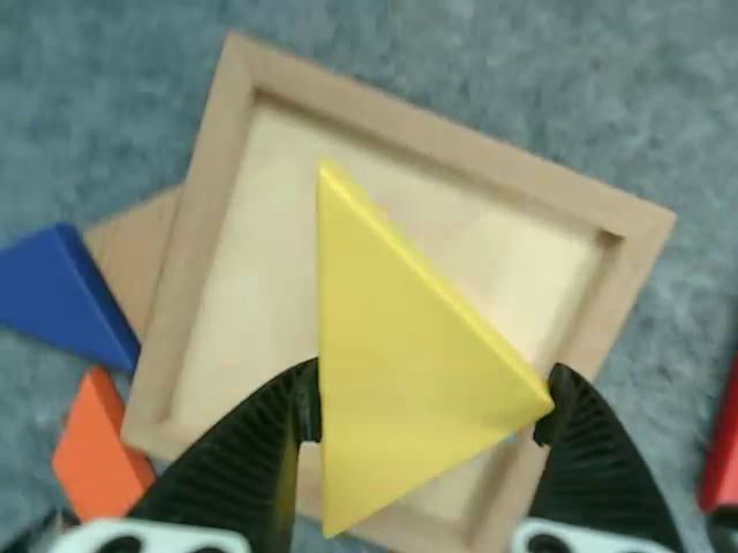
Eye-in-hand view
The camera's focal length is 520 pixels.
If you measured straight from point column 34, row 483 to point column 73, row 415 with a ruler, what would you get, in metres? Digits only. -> 0.040
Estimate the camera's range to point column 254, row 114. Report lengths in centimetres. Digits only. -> 13.7
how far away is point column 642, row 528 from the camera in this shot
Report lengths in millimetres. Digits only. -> 76
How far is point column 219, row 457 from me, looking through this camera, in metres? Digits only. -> 0.089
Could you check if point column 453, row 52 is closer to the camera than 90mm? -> No
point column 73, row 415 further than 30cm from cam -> No
